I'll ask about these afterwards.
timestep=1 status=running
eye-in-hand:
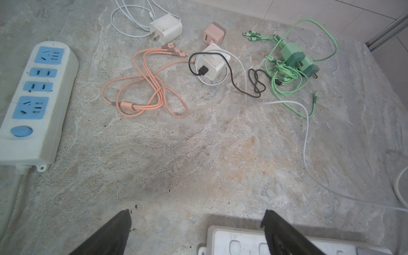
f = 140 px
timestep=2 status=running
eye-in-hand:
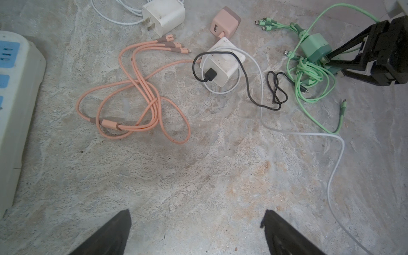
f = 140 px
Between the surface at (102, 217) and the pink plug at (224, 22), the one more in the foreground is the surface at (102, 217).
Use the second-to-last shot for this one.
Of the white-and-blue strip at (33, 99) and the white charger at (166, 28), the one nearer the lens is the white-and-blue strip.
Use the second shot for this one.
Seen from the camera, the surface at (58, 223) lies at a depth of 160 mm.
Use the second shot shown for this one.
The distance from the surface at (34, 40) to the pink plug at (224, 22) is 297 mm.
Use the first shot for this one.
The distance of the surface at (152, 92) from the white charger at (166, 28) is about 142 mm.
